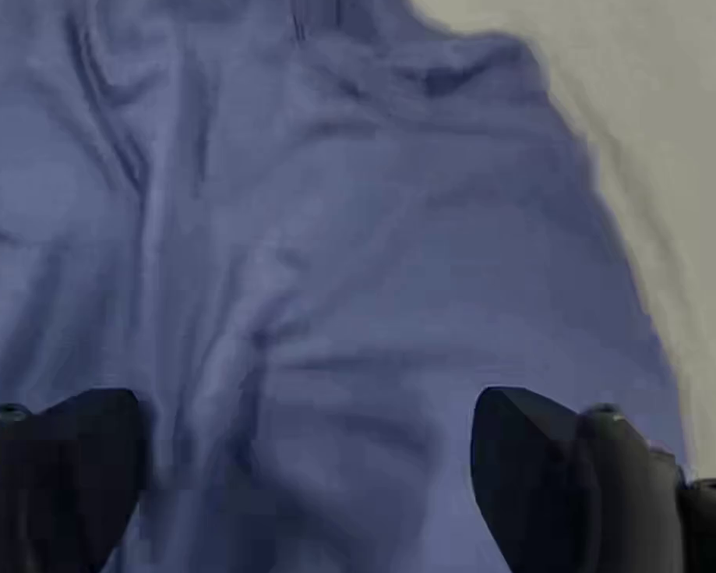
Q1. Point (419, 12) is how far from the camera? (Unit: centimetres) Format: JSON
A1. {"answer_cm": 20.1}

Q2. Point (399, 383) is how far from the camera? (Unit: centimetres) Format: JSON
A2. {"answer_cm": 14.2}

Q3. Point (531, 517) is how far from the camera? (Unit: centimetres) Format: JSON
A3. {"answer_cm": 8.1}

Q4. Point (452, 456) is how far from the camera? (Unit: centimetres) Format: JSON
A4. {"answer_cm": 13.9}

